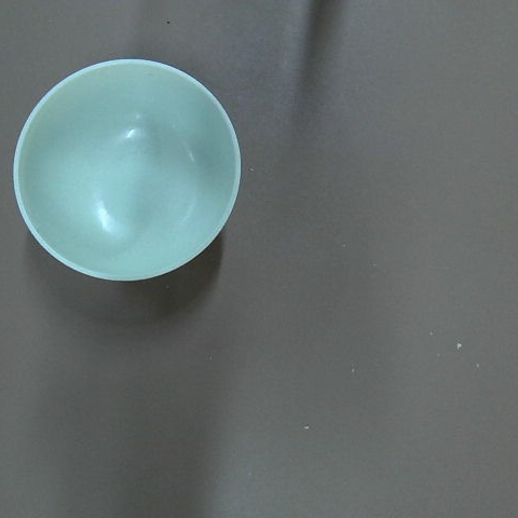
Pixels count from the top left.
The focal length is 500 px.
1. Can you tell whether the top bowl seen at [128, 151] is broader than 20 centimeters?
no
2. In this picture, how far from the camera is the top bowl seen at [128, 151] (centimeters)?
Roughly 35.1 centimeters from the viewpoint.
